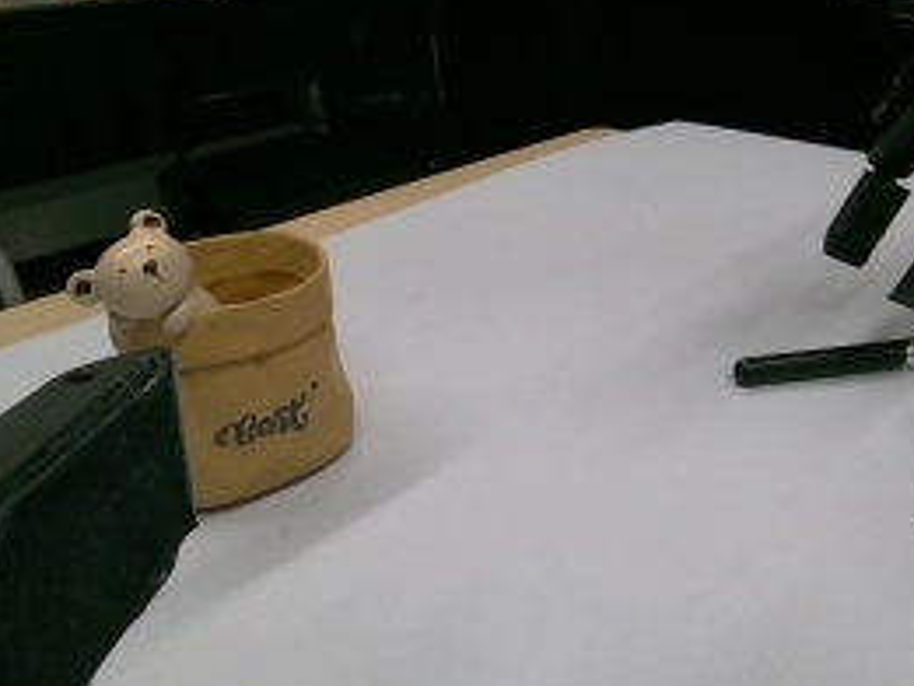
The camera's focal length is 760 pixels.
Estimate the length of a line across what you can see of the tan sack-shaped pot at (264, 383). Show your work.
True size ≈ 9.9 cm
Edge pixels: (191, 242), (307, 474)
Size in the image = √((307 - 191)² + (474 - 242)²) = 259 px
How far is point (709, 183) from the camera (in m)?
0.558
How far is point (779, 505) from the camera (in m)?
0.265
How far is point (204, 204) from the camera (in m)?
1.251
